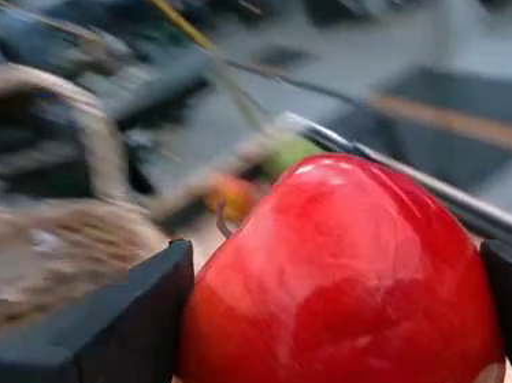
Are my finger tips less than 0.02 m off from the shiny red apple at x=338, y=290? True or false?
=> False
